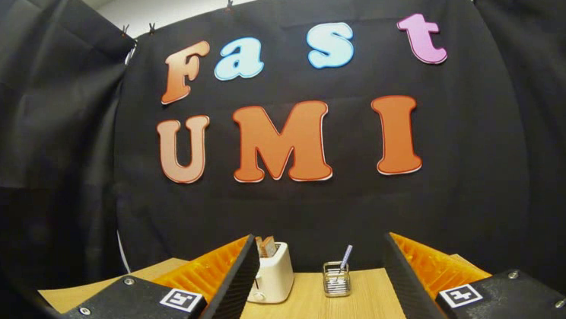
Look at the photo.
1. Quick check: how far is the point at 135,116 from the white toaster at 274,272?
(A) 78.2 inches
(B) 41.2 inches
(B)
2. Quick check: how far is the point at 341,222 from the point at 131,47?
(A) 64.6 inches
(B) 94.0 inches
(A)
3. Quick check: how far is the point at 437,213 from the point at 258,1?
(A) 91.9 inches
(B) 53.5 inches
(B)
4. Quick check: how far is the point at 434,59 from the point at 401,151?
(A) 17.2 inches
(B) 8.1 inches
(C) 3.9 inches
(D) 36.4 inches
(A)
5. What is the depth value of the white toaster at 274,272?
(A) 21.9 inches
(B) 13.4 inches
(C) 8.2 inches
(A)
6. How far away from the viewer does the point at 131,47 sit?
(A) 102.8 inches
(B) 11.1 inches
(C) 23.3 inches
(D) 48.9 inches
(D)
